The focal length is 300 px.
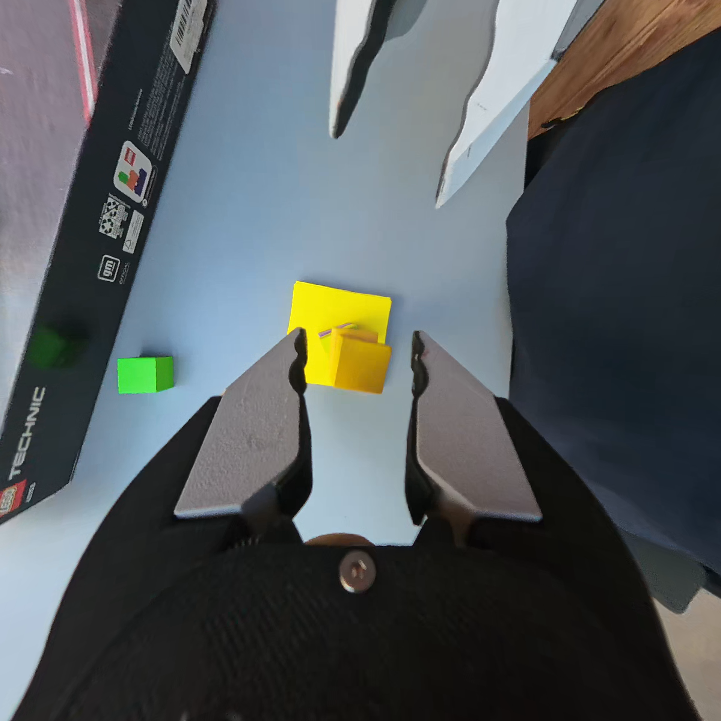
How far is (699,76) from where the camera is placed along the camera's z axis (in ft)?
0.504

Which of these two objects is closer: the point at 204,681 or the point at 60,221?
the point at 204,681

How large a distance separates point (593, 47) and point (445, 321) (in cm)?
78.7

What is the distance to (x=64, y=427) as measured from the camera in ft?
0.693

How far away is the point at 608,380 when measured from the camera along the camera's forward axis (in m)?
0.183

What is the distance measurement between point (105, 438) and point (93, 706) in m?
0.262

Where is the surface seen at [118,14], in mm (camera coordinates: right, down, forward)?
(-125, -178, 156)

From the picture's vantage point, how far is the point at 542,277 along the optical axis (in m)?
0.224

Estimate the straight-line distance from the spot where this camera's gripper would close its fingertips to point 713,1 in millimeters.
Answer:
769

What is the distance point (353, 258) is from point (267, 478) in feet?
0.707

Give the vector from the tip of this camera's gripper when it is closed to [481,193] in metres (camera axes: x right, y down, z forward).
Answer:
(0.104, -0.129, 0.108)

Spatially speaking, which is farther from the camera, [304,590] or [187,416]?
[187,416]

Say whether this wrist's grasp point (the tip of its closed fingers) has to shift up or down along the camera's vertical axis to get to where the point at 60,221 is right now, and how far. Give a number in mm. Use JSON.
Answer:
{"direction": "up", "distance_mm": 59}

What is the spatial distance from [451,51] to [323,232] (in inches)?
7.15

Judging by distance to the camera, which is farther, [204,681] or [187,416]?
[187,416]

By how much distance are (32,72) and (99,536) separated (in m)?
0.235

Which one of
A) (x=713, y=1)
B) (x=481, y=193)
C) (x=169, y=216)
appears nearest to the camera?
(x=169, y=216)

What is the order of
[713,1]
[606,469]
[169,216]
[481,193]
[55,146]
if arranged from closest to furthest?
[55,146] < [606,469] < [169,216] < [481,193] < [713,1]

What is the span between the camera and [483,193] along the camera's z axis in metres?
0.260

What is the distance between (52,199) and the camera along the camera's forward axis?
160mm

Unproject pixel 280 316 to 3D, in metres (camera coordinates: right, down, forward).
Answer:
(-0.066, -0.036, 0.248)

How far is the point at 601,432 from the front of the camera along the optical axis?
194 millimetres

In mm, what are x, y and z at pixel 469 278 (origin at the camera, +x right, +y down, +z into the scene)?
(96, -72, 265)

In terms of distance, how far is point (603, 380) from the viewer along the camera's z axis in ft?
0.609

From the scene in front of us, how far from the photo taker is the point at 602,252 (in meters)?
0.183

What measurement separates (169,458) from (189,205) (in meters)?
0.231

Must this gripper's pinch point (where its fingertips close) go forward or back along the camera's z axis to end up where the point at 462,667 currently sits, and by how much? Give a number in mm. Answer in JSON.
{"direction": "back", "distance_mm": 112}
